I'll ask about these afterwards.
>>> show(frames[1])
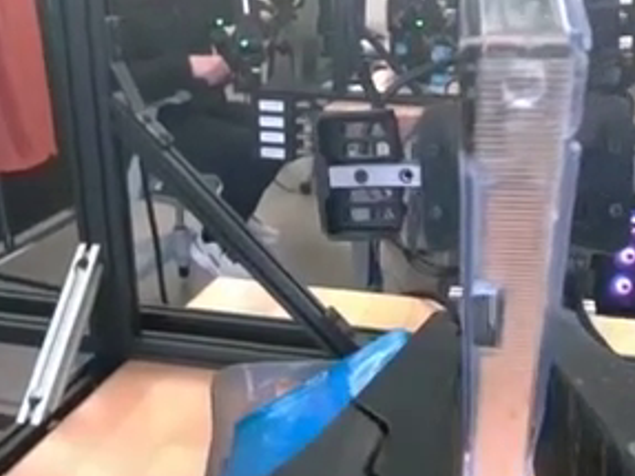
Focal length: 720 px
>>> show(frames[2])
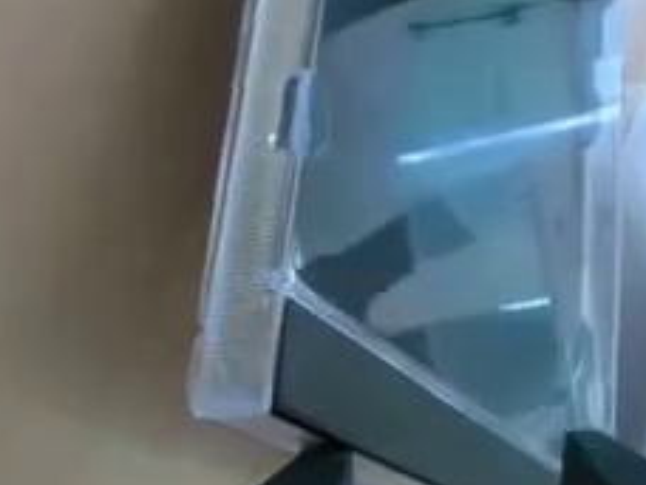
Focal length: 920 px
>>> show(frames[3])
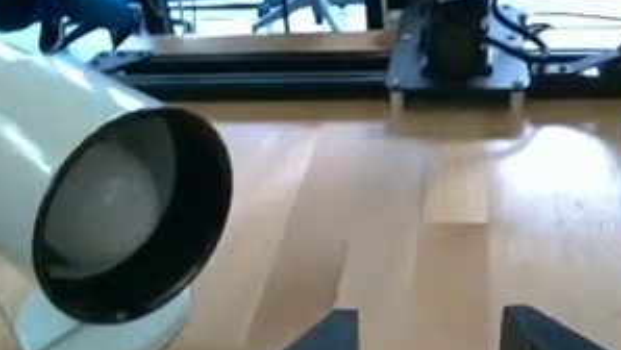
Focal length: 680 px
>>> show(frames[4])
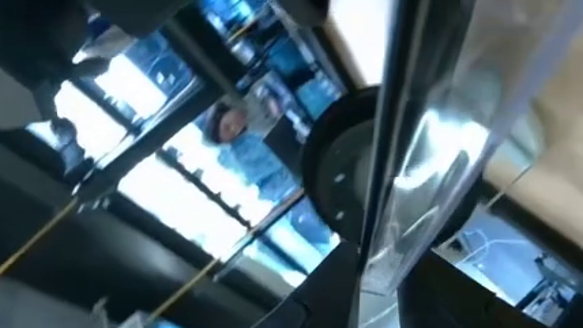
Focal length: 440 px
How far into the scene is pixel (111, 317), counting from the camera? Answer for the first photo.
25.5 inches.
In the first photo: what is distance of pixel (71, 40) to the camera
22.3 inches.
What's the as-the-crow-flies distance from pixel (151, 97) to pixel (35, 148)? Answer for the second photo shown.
0.9 inches.
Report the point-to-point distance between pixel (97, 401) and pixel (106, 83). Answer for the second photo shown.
1.8 inches.
